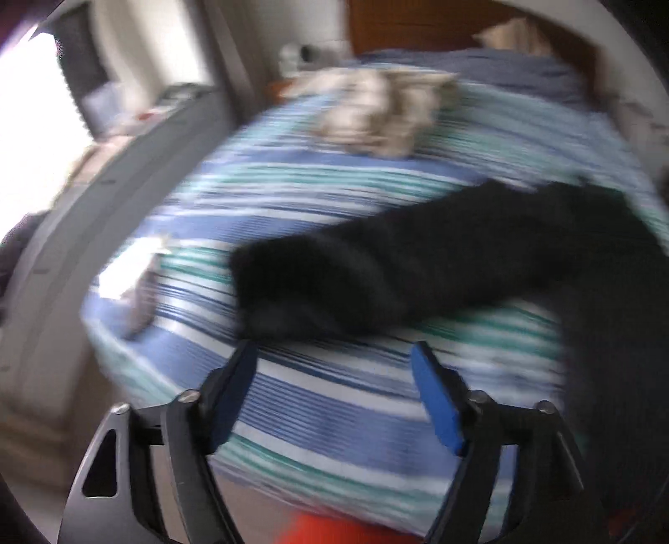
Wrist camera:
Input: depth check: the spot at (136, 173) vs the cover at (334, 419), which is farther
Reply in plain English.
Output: Between the spot at (136, 173) and the cover at (334, 419), the object deeper in the scene is the spot at (136, 173).
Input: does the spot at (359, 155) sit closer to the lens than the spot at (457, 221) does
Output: nope
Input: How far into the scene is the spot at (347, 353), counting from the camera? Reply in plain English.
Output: The spot at (347, 353) appears at a camera distance of 9.0 inches.
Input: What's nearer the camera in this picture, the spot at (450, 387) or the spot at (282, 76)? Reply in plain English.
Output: For the spot at (450, 387) versus the spot at (282, 76), closer to the camera is the spot at (450, 387).
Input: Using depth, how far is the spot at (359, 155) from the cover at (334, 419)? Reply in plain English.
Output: The 3D distance between the spot at (359, 155) and the cover at (334, 419) comes to 15.8 inches.
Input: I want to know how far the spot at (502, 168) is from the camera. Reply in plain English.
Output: In this image, the depth of the spot at (502, 168) is roughly 14.6 inches.
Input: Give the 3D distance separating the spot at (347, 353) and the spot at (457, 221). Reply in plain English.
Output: The spot at (347, 353) and the spot at (457, 221) sit about 7.6 inches from each other.
